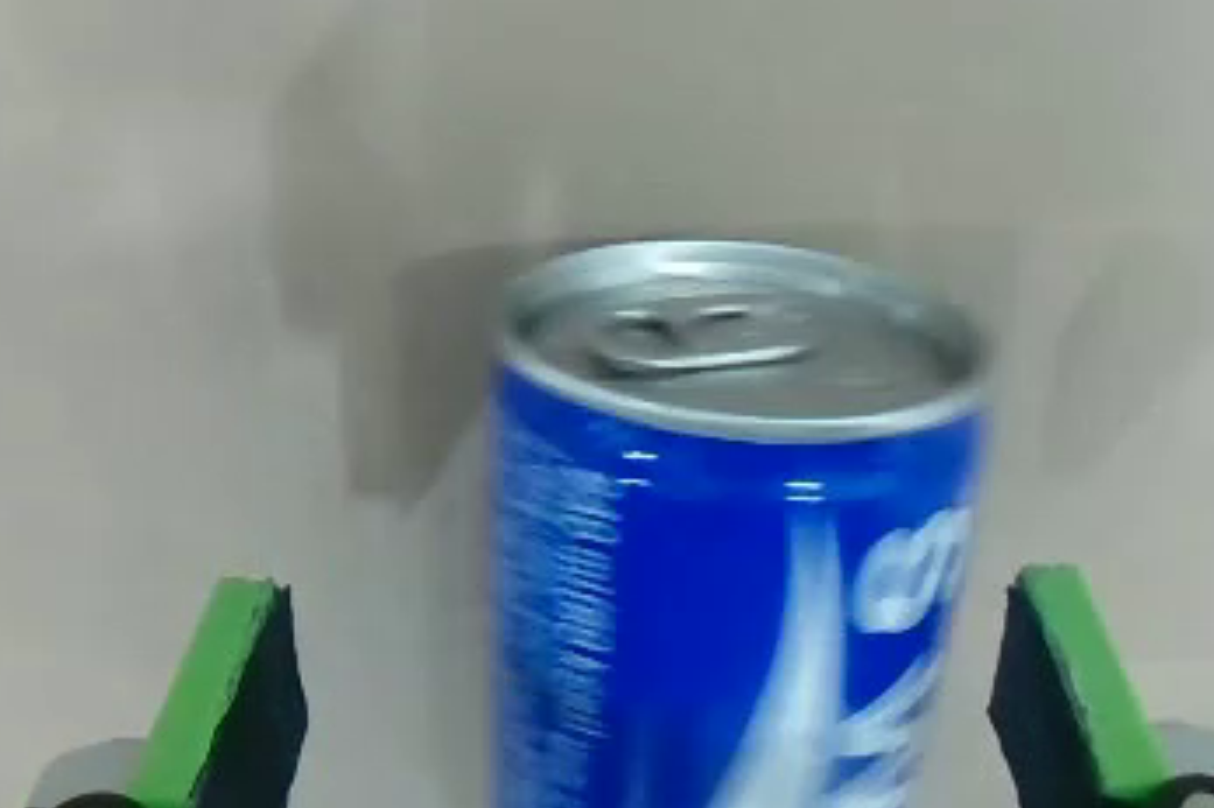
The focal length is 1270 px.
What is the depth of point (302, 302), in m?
0.159
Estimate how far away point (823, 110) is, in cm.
14.9
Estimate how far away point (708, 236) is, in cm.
15.4
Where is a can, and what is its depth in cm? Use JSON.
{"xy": [736, 421], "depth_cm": 11.5}
